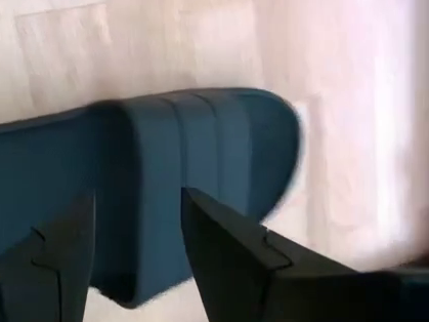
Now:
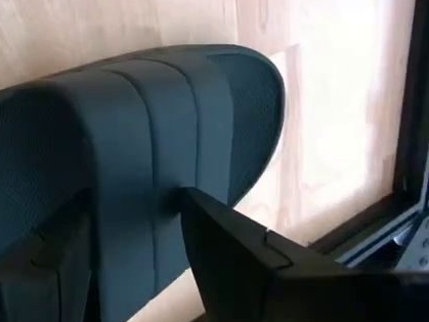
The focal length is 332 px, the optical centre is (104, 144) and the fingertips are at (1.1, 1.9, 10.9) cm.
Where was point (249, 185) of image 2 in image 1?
[272, 211]
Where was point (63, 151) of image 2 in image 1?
[116, 159]
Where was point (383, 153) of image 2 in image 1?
[418, 204]
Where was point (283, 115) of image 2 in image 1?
[301, 150]
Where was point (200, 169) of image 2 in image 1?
[222, 186]
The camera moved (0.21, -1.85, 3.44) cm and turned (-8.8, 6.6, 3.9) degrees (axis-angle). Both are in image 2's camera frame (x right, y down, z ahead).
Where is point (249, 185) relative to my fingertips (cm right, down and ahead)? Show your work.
Match in image 1: (272, 211)
Lens distortion: small
Corrected for the turn = (272, 211) rotated by (8.8, -6.6, -3.9) degrees = (226, 148)
Disparity in y = 148 - 185 = -37 px
Pixels from centre = 148 - 144 = 4 px
Depth = (focal length × move down - pixels from centre × move ahead) / disparity = (332 × (-1.85) - 4 × 3.44) / (-37) = (-614.2 - 13.76) / (-37) = -627.96 / (-37) = 17.0 cm
Right of the camera = (x - centre x) × depth / focal length = (249 - 104) × 17.0 / 332 = 7.4 cm
Down from the camera = (y - centre y) × depth / focal length = (185 - 144) × 17.0 / 332 = 2.1 cm
Offset = (right, down, depth) - fingertips = (7.4, 2.1, 17.0) - (1.1, 1.9, 10.9) = (6.3, 0.2, 6.1) cm
If I closed now, would that point be between the fingertips? no
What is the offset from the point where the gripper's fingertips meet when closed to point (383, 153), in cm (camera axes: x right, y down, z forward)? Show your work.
Match in image 1: (418, 204)
Lens distortion: small
Corrected for the turn = (418, 204) rotated by (8.8, -6.6, -3.9) degrees = (351, 131)
Disparity in x = 351 - 383 = -32 px
Pixels from centre = 351 - 104 = 247 px
Depth = (focal length × move right - pixels from centre × move ahead) / disparity = (332 × 0.21 - 247 × 3.44) / (-32) = (69.72 - 849.68) / (-32) = -779.96 / (-32) = 24.4 cm
Right of the camera ≈ 20.8 cm
Down from the camera ≈ 0.7 cm
Offset = (right, down, depth) - fingertips = (20.8, 0.7, 24.4) - (1.1, 1.9, 10.9) = (19.7, -1.2, 13.5) cm
If I closed now, would that point be between the fingertips? no
